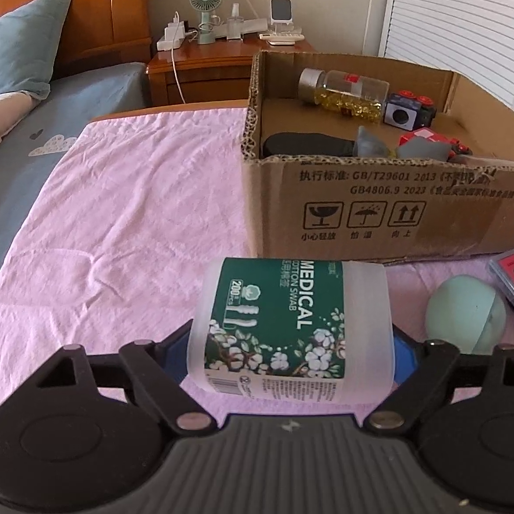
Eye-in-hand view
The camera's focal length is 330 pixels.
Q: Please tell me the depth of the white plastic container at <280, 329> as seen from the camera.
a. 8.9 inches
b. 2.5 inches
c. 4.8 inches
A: c
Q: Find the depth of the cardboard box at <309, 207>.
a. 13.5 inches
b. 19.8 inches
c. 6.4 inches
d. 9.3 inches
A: c
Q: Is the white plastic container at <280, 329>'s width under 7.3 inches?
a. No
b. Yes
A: b
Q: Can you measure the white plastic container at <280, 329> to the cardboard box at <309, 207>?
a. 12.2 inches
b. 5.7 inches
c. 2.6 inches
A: c
